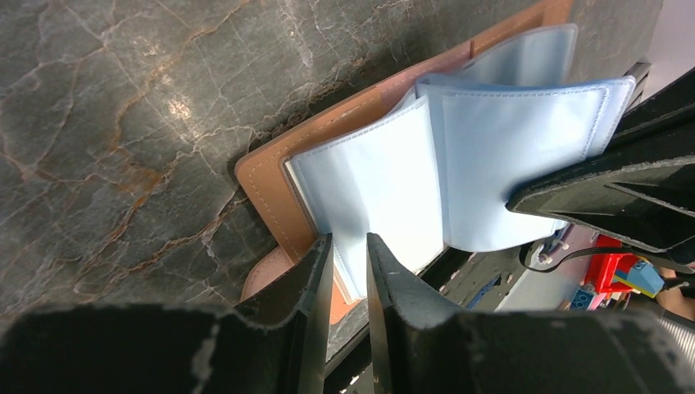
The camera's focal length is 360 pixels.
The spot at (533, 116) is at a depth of 4.9 inches.
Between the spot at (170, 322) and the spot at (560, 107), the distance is 5.2 inches.
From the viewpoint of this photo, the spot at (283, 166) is 4.8 inches away.
